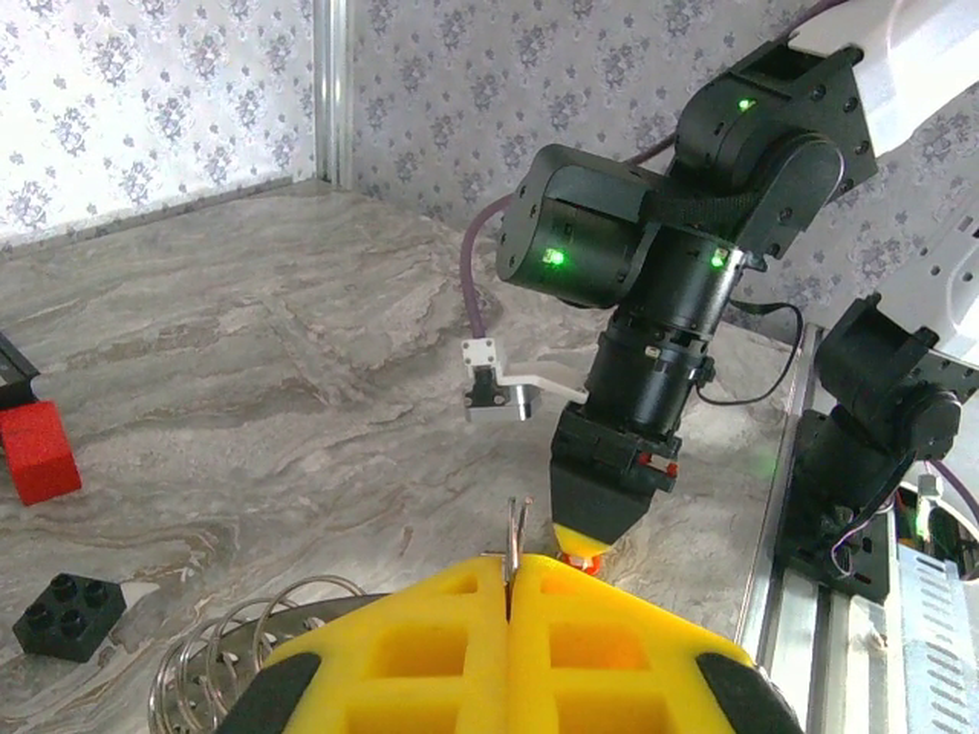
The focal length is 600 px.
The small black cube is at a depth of 28.1 cm.
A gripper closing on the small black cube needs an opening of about 3.7 cm.
